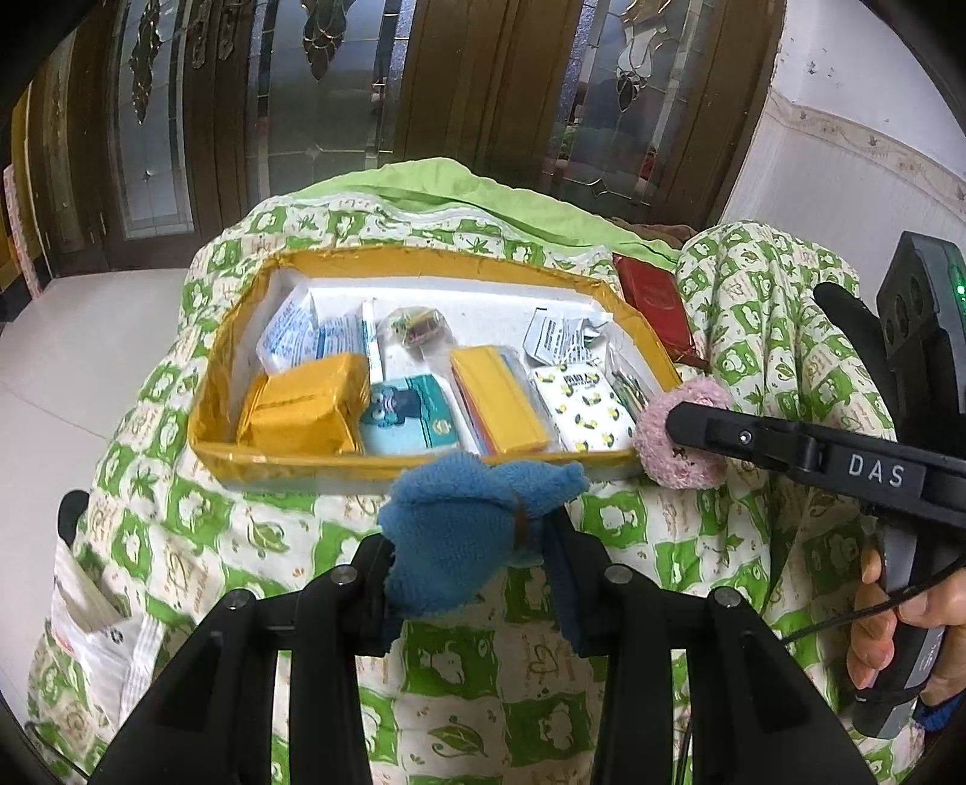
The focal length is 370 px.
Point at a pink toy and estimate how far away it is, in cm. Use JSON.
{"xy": [675, 467], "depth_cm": 15.4}
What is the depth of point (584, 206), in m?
0.952
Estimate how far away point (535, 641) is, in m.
0.155
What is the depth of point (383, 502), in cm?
18.4
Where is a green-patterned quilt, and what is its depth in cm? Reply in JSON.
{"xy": [481, 693], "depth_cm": 13.1}
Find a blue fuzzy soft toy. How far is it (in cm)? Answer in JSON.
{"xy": [457, 519], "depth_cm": 8.9}
